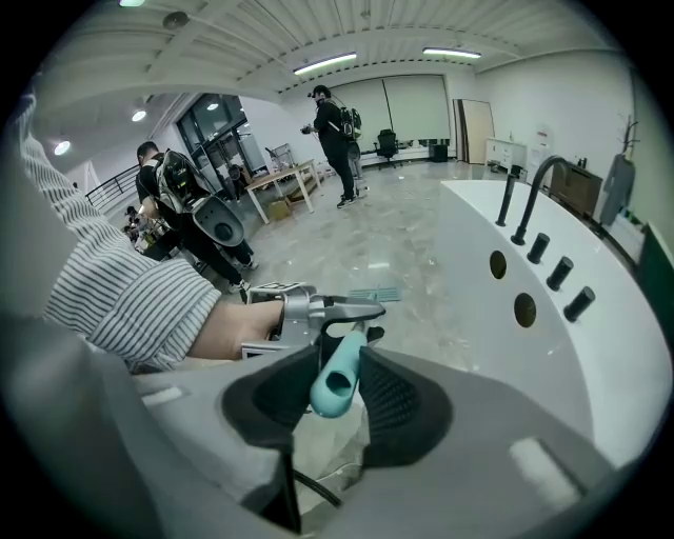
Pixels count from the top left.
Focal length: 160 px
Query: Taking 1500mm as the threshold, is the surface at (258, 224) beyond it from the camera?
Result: Yep
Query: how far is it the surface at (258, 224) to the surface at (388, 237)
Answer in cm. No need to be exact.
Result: 244cm
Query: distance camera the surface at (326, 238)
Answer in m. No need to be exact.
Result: 1.79m
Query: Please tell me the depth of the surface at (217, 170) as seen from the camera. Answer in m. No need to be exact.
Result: 4.81m
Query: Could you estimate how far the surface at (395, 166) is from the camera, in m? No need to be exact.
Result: 3.87m
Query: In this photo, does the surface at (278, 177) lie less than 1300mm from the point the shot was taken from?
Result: Nope
